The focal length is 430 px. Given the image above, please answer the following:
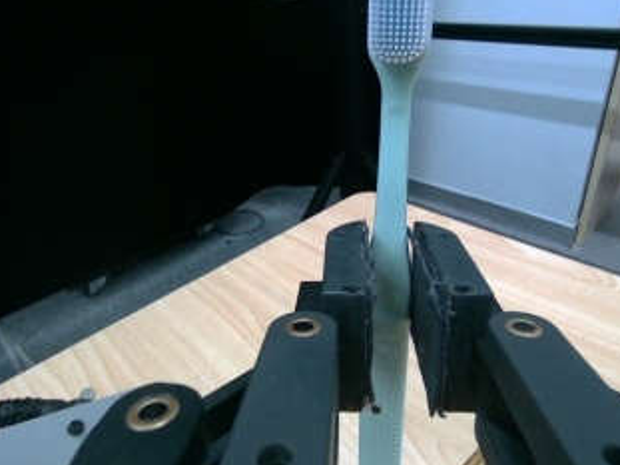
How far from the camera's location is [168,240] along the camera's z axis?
4.906ft

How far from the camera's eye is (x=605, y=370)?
0.27 metres

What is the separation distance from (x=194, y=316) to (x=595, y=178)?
1287 mm

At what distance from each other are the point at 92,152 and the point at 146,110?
18.4cm

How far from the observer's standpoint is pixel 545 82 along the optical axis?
1.19m

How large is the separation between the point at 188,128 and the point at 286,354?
1401 mm

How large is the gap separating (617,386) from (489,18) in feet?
4.02

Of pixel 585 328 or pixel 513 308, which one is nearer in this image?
pixel 585 328

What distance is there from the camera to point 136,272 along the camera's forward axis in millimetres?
1604

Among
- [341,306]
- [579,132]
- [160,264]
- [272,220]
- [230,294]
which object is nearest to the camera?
[341,306]

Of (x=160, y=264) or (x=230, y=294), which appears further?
(x=160, y=264)

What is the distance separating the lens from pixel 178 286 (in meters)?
1.51

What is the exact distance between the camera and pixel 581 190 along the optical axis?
124.9cm

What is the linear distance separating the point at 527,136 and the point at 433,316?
142.0 cm

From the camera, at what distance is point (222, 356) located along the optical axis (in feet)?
1.08

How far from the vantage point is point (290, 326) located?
72 millimetres

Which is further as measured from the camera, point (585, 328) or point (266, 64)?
point (266, 64)

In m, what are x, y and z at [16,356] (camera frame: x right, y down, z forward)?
(-0.820, 0.349, 1.299)

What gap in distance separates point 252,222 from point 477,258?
149.2cm

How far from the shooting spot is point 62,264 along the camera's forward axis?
1.30 meters

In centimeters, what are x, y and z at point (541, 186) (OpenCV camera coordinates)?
(74.6, -14.8, 132.9)

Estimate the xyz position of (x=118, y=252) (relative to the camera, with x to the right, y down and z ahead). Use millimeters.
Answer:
(-585, 62, 1397)

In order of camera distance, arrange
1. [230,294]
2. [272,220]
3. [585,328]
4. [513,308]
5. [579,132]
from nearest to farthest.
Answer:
1. [585,328]
2. [513,308]
3. [230,294]
4. [579,132]
5. [272,220]
